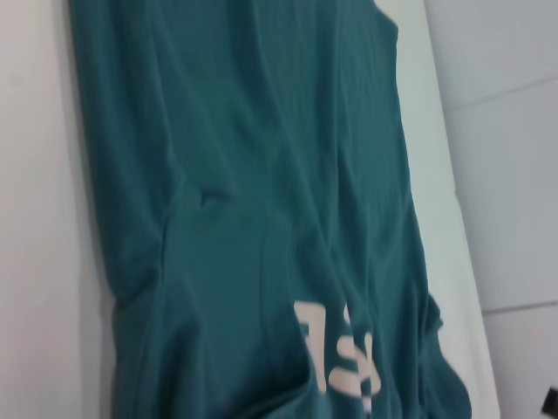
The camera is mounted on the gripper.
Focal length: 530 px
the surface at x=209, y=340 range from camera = 0.22 m
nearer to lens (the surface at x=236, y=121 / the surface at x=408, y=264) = The surface at x=236, y=121
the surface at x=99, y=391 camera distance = 0.18 m
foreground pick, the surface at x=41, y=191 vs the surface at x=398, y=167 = The surface at x=41, y=191
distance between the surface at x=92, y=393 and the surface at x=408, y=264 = 0.39 m
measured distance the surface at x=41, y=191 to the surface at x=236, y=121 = 0.14 m
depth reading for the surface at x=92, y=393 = 0.18 m
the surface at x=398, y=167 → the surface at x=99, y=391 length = 0.45 m
